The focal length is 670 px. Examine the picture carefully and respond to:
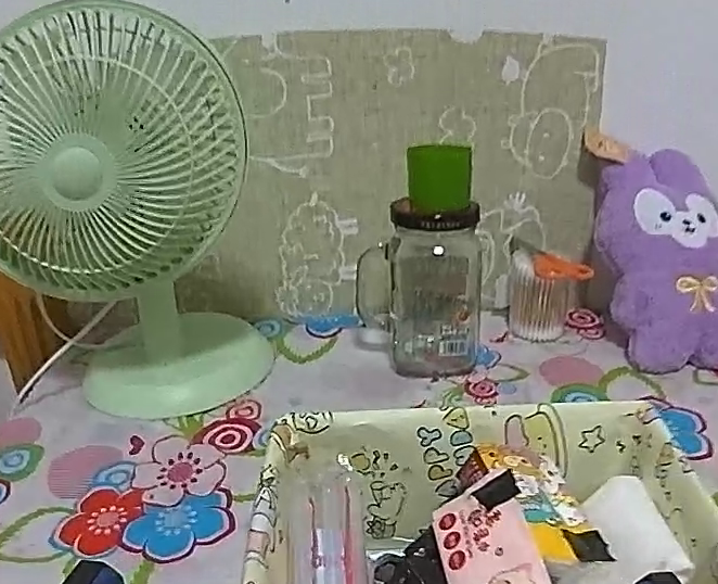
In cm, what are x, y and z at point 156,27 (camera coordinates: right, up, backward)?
(-12.5, 16.8, -38.4)

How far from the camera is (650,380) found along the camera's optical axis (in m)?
0.532

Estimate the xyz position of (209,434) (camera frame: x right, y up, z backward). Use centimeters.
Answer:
(-11.3, -10.6, -48.7)

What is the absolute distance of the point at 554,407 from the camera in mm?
320

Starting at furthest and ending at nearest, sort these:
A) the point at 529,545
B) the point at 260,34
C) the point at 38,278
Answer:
the point at 260,34 > the point at 38,278 > the point at 529,545

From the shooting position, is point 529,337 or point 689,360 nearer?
point 689,360

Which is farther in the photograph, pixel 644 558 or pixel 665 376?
pixel 665 376

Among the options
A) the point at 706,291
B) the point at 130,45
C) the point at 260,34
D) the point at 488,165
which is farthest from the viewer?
the point at 488,165

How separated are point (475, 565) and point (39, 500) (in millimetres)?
321

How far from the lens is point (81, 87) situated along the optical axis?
1.243 feet

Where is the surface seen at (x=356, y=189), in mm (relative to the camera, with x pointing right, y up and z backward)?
(-3, 100, -645)

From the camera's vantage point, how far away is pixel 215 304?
26.79 inches

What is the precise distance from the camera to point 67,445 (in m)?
0.477

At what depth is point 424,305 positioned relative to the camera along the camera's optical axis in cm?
52.7

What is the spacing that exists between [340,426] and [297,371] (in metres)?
0.258

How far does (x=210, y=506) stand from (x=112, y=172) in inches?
8.77

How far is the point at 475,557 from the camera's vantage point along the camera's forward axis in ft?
0.812

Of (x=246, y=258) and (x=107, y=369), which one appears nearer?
(x=107, y=369)

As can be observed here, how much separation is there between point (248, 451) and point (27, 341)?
32.5 centimetres

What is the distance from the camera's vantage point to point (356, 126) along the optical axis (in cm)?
62.3

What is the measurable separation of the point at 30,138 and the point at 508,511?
1.162 ft

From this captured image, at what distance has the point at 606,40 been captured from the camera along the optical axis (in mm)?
591

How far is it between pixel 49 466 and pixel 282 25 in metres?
0.428
